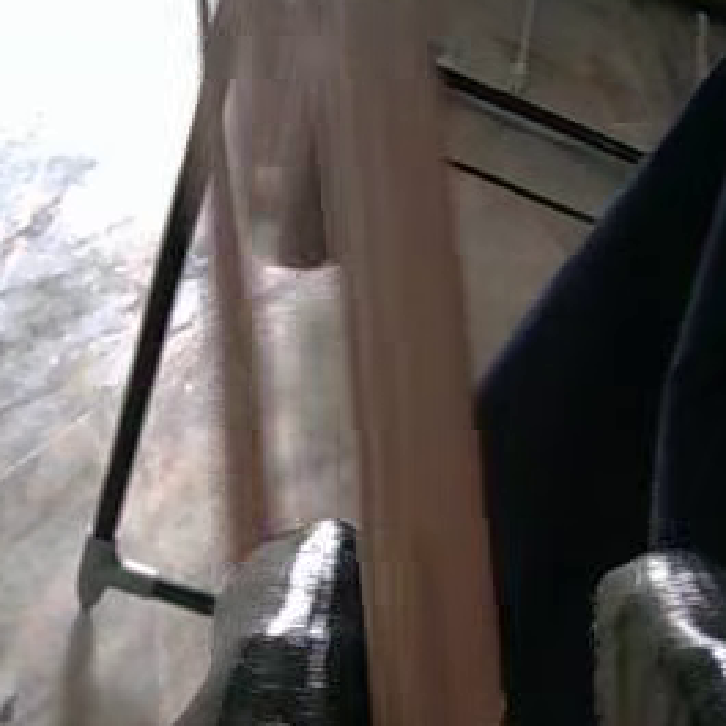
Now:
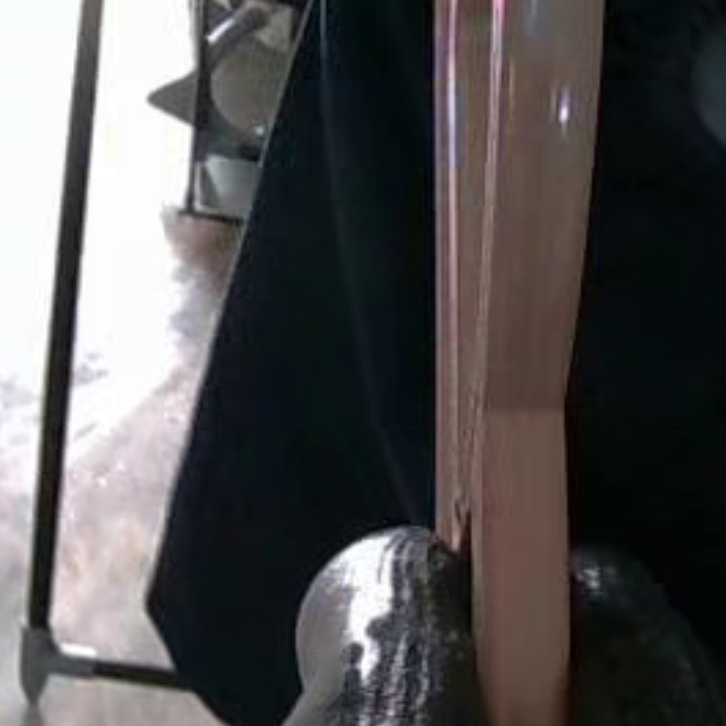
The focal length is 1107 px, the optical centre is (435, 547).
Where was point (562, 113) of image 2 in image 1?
moved
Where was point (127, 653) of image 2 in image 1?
[187, 576]
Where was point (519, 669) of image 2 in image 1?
moved
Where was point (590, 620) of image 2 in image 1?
on the gripper
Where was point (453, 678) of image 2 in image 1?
on the gripper
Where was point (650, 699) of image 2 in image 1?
on the gripper
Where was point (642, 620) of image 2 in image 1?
on the gripper
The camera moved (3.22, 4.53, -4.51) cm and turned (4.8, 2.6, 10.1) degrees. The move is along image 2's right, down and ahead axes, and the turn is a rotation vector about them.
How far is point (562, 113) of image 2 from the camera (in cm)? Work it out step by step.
Same point in image 1: it moved, so can't triangulate
Depth by eye ≈ 7.3 cm
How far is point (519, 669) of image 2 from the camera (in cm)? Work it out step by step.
Same point in image 1: it moved, so can't triangulate
Depth by eye ≈ 7.1 cm
